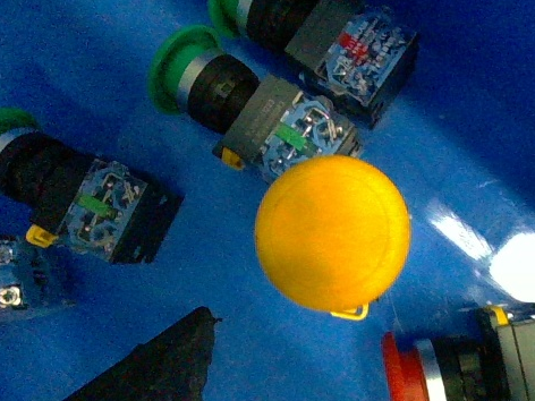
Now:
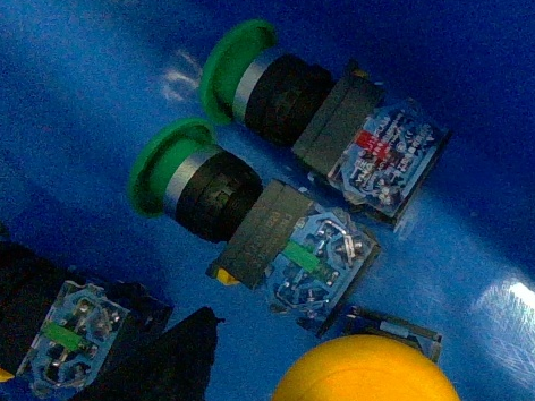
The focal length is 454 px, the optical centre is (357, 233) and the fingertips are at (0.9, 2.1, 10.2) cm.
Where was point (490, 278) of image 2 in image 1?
[454, 170]
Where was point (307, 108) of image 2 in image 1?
[299, 16]
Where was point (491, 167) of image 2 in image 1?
[459, 75]
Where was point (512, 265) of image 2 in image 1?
[474, 160]
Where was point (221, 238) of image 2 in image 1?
[225, 128]
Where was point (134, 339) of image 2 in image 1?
[151, 212]
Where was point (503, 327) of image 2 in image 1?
[464, 213]
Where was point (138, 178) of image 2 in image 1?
[156, 72]
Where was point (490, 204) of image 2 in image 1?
[457, 107]
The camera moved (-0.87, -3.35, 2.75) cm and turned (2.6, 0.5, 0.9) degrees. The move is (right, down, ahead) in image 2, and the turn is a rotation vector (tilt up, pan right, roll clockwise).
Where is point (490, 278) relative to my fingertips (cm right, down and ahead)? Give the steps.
In image 1: (454, 170)
Lens distortion: small
Without the rotation = (454, 170) rotated by (-2.6, -0.5, -0.9) degrees = (449, 190)
Disparity in y = 190 − 278 = -88 px
Pixels from centre = 190 − 233 = -43 px
Depth = (focal length × move down − pixels from centre × move ahead) / disparity = (454 × (-3.35) − (-43) × 2.75) / (-88) = (-1520.9 − (-118.25)) / (-88) = -1402.65 / (-88) = 15.9 cm
Right of the camera = (x − centre x) × depth / focal length = (490 − 357) × 15.9 / 454 = 4.7 cm
Down from the camera = (y − centre y) × depth / focal length = (278 − 233) × 15.9 / 454 = 1.6 cm
From the fingertips = (right, down, depth) − fingertips = (4.7, 1.6, 15.9) − (0.9, 2.1, 10.2) = (3.8, -0.5, 5.7) cm
Between the fingers? no
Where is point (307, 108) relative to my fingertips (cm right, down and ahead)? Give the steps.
In image 1: (299, 16)
Lens distortion: small
Without the rotation = (299, 16) rotated by (-2.6, -0.5, -0.9) degrees = (293, 41)
Disparity in y = 41 − 108 = -67 px
Pixels from centre = 41 − 233 = -192 px
Depth = (focal length × move down − pixels from centre × move ahead) / disparity = (454 × (-3.35) − (-192) × 2.75) / (-67) = (-1520.9 − (-528)) / (-67) = -992.9 / (-67) = 14.8 cm
Right of the camera = (x − centre x) × depth / focal length = (307 − 357) × 14.8 / 454 = -1.6 cm
Down from the camera = (y − centre y) × depth / focal length = (108 − 233) × 14.8 / 454 = -4.1 cm
From the fingertips = (right, down, depth) − fingertips = (-1.6, -4.1, 14.8) − (0.9, 2.1, 10.2) = (-2.5, -6.2, 4.6) cm
Between the fingers? no
